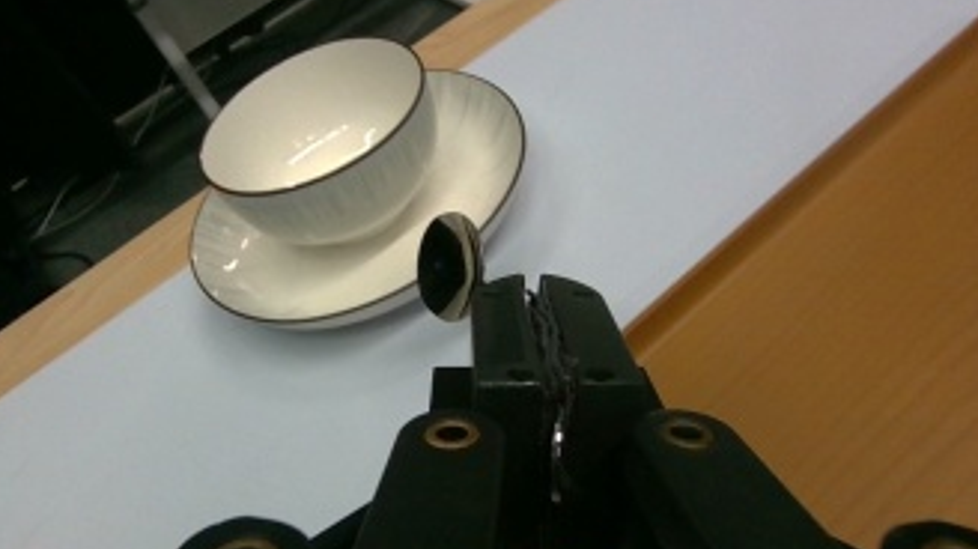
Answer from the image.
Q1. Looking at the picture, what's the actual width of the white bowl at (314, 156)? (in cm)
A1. Just about 9.8 centimetres.

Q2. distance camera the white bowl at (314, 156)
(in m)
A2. Roughly 0.349 metres.

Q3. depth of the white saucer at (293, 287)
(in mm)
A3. Depth: 322 millimetres.

